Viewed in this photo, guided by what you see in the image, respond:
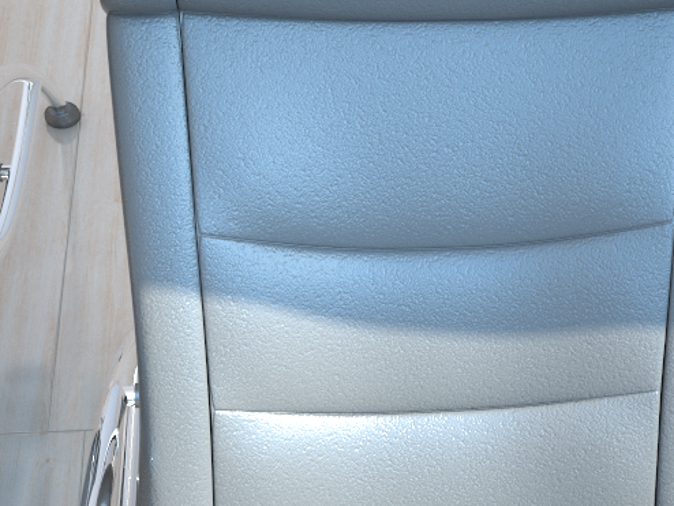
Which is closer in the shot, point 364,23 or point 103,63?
point 364,23

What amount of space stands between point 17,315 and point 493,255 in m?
1.15

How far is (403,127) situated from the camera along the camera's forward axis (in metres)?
1.34

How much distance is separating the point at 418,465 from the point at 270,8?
56 centimetres

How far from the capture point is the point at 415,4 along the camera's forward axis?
130cm

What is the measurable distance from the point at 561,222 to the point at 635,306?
0.13 metres

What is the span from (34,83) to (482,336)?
1.14 metres

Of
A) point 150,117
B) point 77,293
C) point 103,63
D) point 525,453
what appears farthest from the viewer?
point 103,63

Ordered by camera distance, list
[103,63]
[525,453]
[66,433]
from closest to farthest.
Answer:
[525,453], [66,433], [103,63]

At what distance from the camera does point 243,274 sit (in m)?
1.33

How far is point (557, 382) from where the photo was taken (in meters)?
1.41

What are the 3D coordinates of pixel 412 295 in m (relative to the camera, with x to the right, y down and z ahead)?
(0.09, 0.05, 1.38)

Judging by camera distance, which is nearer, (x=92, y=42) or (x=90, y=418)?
(x=90, y=418)

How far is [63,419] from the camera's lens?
210cm

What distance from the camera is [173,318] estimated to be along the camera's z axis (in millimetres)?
1320

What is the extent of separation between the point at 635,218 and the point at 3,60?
174 cm

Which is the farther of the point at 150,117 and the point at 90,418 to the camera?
the point at 90,418

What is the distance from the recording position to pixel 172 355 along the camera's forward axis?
4.36 feet

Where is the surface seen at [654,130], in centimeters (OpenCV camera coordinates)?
(36, -14, 134)

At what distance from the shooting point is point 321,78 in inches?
52.2

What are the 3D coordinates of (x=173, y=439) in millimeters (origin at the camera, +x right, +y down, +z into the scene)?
(-180, 206, 1353)

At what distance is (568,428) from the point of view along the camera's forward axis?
4.66 feet

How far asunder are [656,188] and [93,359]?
118 centimetres
